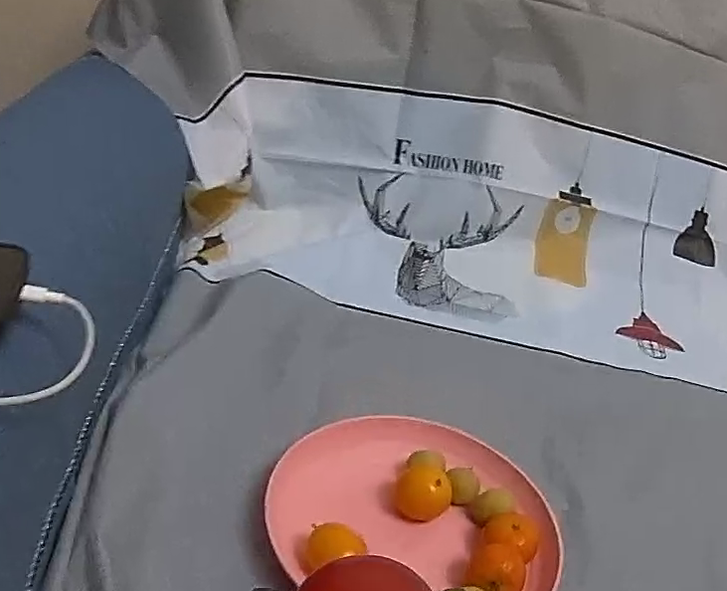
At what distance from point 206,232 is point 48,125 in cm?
22.8

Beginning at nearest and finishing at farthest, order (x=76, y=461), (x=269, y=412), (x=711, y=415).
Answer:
(x=76, y=461)
(x=269, y=412)
(x=711, y=415)

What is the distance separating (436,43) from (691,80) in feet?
0.981

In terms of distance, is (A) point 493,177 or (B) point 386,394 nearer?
(B) point 386,394

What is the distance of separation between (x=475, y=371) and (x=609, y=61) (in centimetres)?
39.1

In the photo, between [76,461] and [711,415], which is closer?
[76,461]

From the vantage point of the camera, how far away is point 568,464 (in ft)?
1.877

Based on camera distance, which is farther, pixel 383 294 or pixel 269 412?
pixel 383 294

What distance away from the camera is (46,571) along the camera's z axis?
369 mm

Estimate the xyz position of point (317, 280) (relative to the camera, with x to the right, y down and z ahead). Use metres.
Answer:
(-0.044, -0.015, 0.724)

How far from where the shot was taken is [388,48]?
76.7 cm

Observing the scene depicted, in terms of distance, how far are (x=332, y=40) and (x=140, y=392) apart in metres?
0.437

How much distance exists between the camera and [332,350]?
63.7 cm

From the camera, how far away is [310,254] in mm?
757

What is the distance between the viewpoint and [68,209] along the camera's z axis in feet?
1.593

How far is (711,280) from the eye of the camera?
0.823m

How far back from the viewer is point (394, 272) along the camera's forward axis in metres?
0.758

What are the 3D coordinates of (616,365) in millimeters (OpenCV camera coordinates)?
(250, 64, 703)

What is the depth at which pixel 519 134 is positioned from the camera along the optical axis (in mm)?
790

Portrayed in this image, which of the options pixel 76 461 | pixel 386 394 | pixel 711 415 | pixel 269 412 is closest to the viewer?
pixel 76 461

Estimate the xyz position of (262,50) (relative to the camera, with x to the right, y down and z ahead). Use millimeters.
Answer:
(-105, -261, 747)

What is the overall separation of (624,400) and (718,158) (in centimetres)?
35.7

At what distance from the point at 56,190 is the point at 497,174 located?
0.478 m
